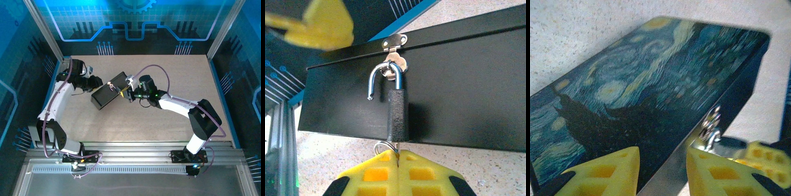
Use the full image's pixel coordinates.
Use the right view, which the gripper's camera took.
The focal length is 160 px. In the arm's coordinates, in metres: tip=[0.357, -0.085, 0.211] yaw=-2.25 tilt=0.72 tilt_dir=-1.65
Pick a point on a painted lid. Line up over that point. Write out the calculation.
Painted lid: at (652, 77)
Spot straight below the gripper: (652, 149)
Offset right in the picture ~ 0.029 m
Offset up in the picture ~ 0.047 m
Picture right, in the arm's axes = (cos(yaw), sin(yaw)) = (cos(-2.25), sin(-2.25)) = (-0.628, -0.778)
Picture up, in the arm's axes = (-sin(yaw), cos(yaw)) = (0.778, -0.628)
Move = offset right * picture right + offset up * picture up = 0.029 * (-0.628, -0.778) + 0.047 * (0.778, -0.628) = (0.018, -0.052) m
Target = tip + move = (0.357, -0.085) + (0.018, -0.052) = (0.375, -0.137) m
Distance to move = sqrt(0.018**2 + (-0.052)**2) = 0.055 m
Lined up before moving (within 0.02 m)? 0.055 >= 0.02, so no
